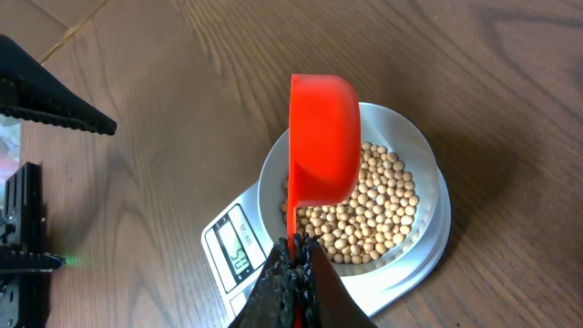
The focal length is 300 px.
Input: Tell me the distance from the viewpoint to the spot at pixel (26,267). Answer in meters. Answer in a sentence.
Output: From the viewpoint of this photo, the spot at pixel (26,267) is 0.159 meters away.
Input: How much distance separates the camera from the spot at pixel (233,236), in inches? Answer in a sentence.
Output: The estimated depth of the spot at pixel (233,236) from the camera is 11.3 inches.
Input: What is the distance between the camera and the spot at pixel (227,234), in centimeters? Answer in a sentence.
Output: Along the camera's viewing axis, the spot at pixel (227,234) is 29.3 centimeters out.
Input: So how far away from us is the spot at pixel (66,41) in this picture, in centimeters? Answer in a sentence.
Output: From the viewpoint of this photo, the spot at pixel (66,41) is 71.9 centimeters away.
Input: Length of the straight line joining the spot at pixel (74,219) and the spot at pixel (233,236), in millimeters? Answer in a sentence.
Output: The Euclidean distance from the spot at pixel (74,219) to the spot at pixel (233,236) measures 310 millimeters.
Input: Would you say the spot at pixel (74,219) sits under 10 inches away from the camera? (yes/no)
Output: no
